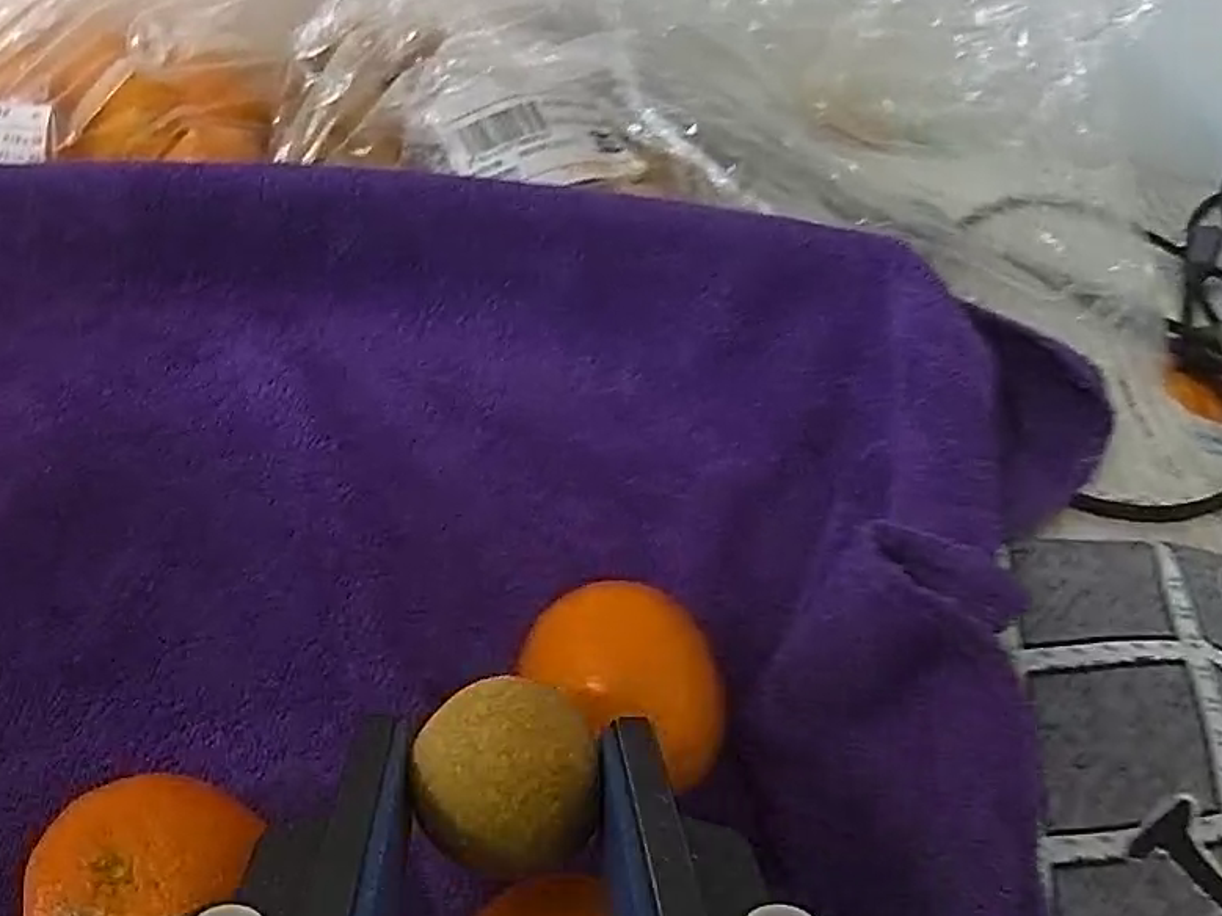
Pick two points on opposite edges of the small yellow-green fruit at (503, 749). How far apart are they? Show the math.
Real span ≈ 2.5 cm
Opposite edges: (503, 676), (503, 880)
Span in the image = 880 − 676 = 204 px
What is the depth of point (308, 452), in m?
0.202
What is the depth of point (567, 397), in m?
0.211
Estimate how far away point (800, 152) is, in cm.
23.6
